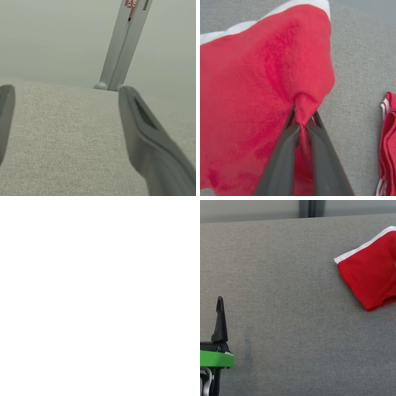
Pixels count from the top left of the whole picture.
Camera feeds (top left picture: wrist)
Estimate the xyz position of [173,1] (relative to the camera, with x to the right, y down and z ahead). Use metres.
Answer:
(0.193, -0.251, 0.693)

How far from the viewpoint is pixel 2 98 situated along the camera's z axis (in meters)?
0.094

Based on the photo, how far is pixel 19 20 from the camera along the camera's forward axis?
2.117ft

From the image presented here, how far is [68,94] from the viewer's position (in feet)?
1.368

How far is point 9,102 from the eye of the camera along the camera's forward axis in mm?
95

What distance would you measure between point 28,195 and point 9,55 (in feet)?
1.748

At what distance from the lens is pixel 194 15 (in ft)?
2.373

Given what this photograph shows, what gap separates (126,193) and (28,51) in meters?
0.526

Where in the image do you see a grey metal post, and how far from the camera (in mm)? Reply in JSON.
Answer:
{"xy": [125, 41], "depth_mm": 731}

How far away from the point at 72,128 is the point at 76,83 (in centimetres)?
44.8

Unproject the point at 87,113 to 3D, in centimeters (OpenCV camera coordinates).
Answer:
(-1.5, 2.2, 37.2)

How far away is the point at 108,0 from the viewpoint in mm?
662

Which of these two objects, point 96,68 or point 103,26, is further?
point 96,68

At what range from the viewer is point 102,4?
0.664 m

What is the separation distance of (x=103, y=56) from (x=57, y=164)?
50.7 cm

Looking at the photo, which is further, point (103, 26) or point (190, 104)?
point (103, 26)

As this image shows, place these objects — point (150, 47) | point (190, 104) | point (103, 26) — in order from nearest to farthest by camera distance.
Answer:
point (190, 104) → point (103, 26) → point (150, 47)

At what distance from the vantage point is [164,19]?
714 mm
